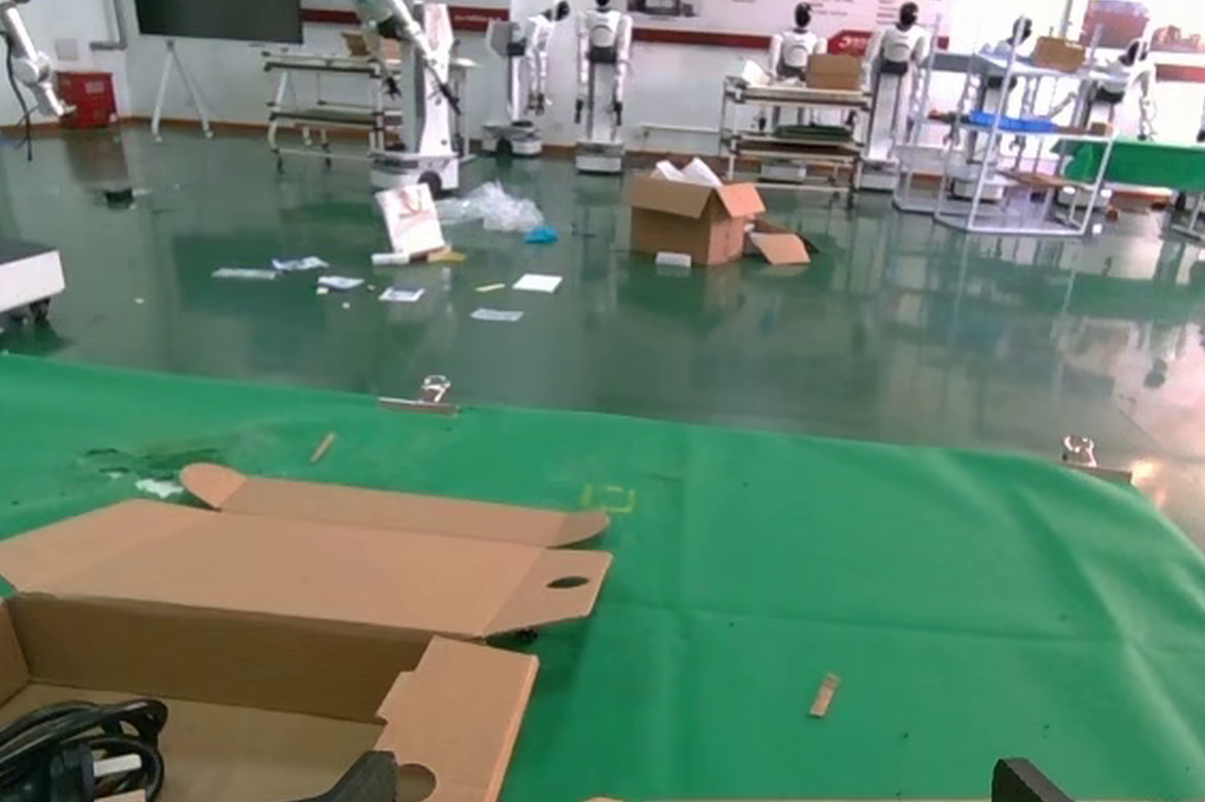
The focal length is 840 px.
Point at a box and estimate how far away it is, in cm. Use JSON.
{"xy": [689, 220], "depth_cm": 401.5}
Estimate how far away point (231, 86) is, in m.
5.79
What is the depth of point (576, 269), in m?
3.94
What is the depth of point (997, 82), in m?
4.82
